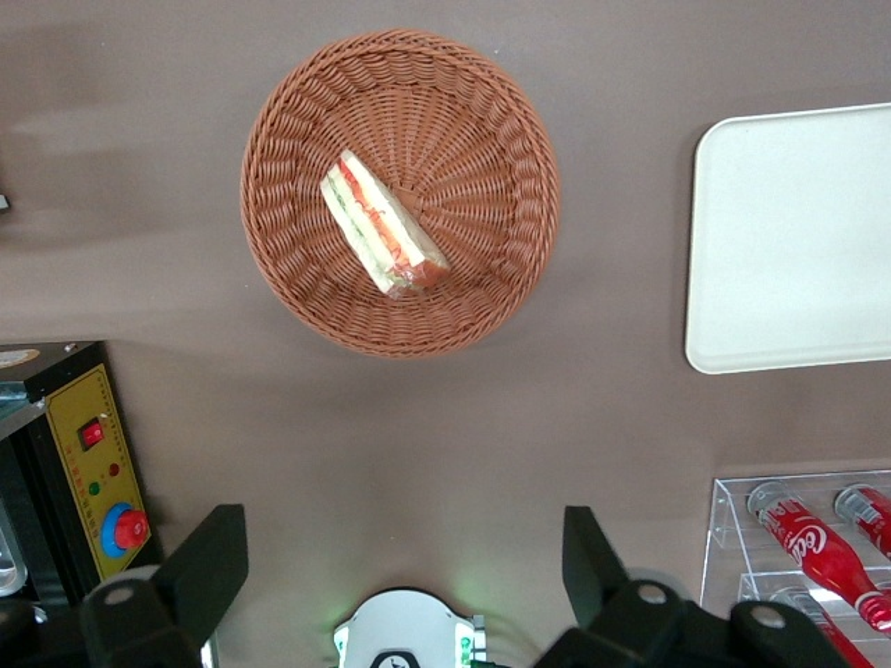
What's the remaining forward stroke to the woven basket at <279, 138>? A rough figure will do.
36 cm.
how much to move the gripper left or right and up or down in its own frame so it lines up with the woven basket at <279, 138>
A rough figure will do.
14 cm left; 18 cm up.
